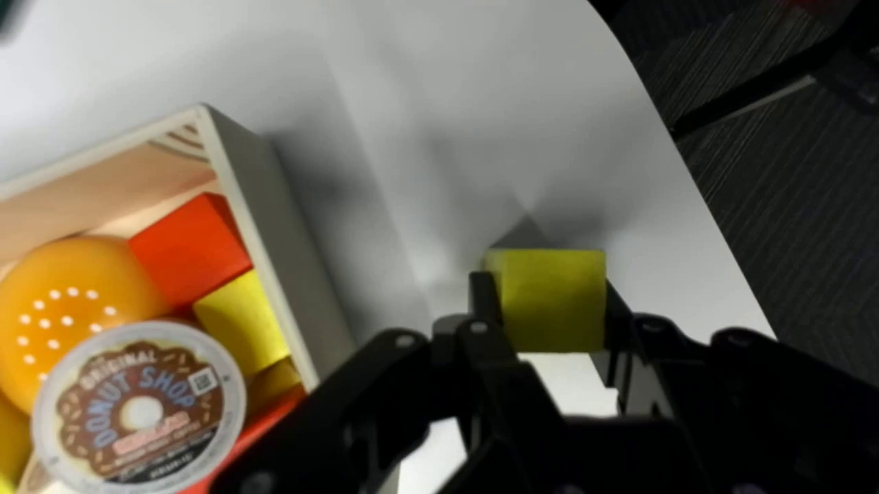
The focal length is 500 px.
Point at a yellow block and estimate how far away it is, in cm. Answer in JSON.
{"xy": [233, 313], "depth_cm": 17.0}
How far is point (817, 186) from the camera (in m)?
1.018
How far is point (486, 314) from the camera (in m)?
0.137
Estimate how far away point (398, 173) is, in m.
0.197
